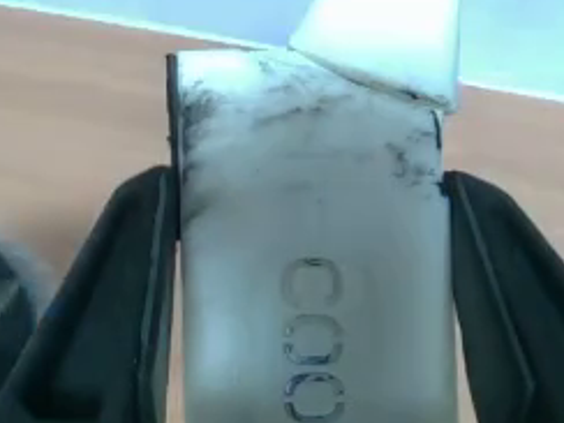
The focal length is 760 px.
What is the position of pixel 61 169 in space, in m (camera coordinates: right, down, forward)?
(-0.192, -0.035, 0.647)

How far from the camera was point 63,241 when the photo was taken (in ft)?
1.93

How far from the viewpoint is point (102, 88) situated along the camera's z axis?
27.99 inches

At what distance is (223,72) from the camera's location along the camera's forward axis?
128 millimetres

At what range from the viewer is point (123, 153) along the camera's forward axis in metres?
0.66

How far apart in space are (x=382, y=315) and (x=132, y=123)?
597 mm

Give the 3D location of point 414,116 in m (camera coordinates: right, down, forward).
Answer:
(0.022, -0.016, 0.128)

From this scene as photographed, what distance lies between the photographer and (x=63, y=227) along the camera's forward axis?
60.1 cm

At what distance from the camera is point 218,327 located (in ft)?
0.40

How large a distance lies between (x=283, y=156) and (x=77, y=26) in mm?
661

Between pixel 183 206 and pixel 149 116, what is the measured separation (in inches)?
22.69

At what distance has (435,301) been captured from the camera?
12.4cm

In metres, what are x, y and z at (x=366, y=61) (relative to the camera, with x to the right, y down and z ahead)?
(0.014, -0.025, 0.128)

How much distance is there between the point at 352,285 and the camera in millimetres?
123

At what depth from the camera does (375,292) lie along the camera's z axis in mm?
123

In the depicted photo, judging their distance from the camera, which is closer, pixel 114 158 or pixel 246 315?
pixel 246 315

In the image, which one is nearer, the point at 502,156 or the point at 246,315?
the point at 246,315

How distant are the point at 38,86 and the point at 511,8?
427mm

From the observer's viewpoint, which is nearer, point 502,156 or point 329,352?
point 329,352

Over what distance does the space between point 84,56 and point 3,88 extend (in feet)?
0.28
